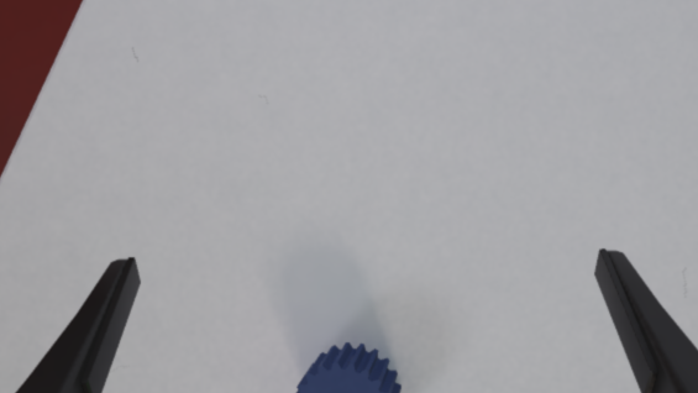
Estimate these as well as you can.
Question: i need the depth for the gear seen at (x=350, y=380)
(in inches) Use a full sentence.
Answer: The camera sees the gear seen at (x=350, y=380) at a depth of 7.8 inches.

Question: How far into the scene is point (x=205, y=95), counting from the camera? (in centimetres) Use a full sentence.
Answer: The distance from the camera to point (x=205, y=95) is 21.3 centimetres.

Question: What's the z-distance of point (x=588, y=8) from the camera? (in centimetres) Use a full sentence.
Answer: In camera coordinates, point (x=588, y=8) has a depth of 19.0 centimetres.

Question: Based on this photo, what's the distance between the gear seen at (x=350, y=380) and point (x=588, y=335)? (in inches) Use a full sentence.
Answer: Measured in 3D, the distance from the gear seen at (x=350, y=380) to point (x=588, y=335) is 2.5 inches.

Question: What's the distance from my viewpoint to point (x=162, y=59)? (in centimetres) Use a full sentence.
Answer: The camera is separated from point (x=162, y=59) by 21.4 centimetres.

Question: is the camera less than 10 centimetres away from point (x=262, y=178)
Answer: No.

